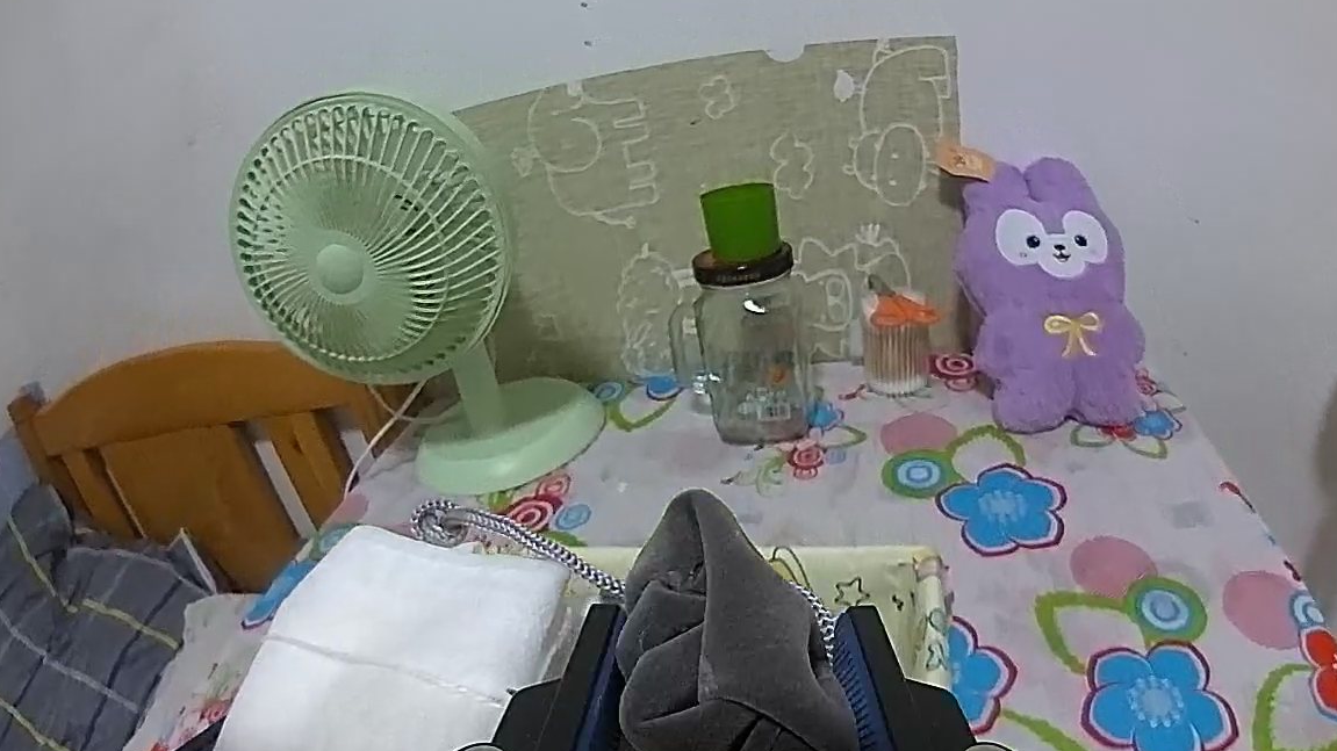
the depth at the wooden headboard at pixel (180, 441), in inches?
The camera is 30.3 in from the wooden headboard at pixel (180, 441).
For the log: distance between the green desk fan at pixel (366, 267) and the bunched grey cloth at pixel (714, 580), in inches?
Roughly 15.8 in.
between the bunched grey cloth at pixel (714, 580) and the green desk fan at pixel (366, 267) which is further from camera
I'd go with the green desk fan.
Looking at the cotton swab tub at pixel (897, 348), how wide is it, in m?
Roughly 0.056 m.
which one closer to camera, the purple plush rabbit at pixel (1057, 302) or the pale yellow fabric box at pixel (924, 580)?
The pale yellow fabric box is closer to the camera.
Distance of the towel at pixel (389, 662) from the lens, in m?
It's roughly 0.115 m from the lens.
